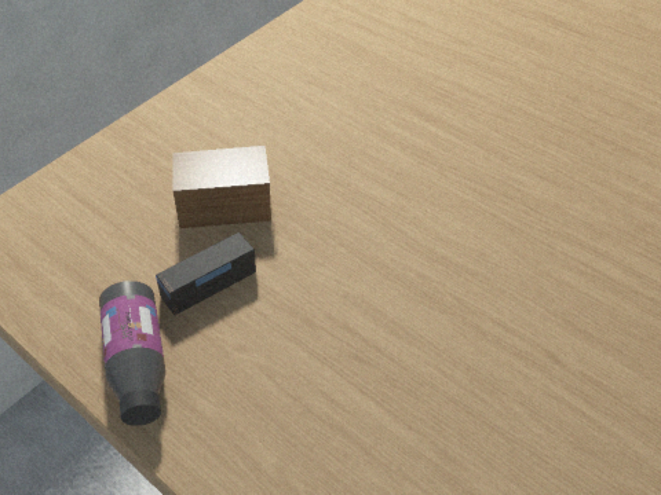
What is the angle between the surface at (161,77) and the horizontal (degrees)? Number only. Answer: 90
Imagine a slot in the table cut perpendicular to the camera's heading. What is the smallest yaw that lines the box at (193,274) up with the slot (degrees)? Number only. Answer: 37
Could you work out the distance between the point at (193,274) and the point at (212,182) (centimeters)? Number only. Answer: 10
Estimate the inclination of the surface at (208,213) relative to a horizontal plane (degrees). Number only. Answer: 90
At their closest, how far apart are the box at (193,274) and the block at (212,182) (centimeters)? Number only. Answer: 4
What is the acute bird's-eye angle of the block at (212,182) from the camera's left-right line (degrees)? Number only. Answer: 8
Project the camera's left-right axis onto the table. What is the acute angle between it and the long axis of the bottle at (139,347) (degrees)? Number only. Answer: 74
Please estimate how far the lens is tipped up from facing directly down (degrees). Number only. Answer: 41
